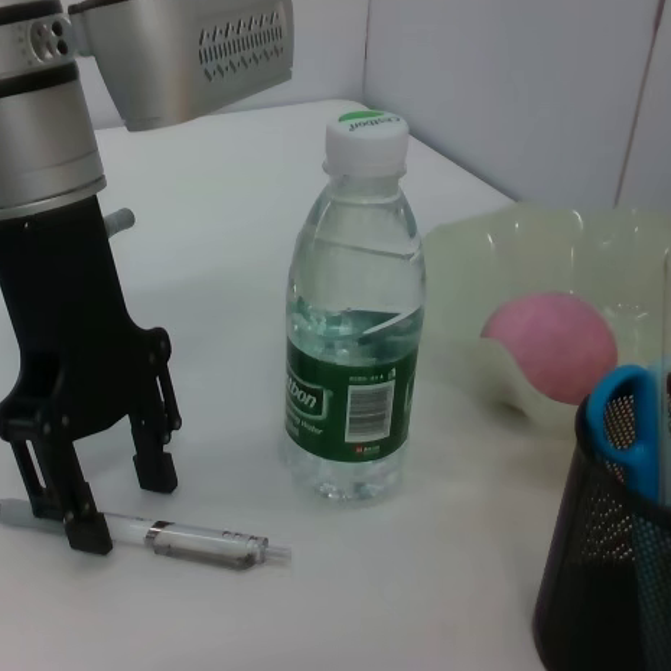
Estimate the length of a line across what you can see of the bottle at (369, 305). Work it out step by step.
Real size ≈ 5.6 cm
Opposite edges: (287, 303), (421, 307)
Size in pixels = √((421 - 287)² + (307 - 303)²) = 134 px
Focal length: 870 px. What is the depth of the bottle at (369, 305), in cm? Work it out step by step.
Depth = focal length · real size / size in pixels = 870 · 5.6 / 134 = 36.4 cm
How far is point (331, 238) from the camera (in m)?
0.35
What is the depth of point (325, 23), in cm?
88.9
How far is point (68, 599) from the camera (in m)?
0.37
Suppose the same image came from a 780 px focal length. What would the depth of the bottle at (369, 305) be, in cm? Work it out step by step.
Depth = focal length · real size / size in pixels = 780 · 5.6 / 134 = 32.6 cm
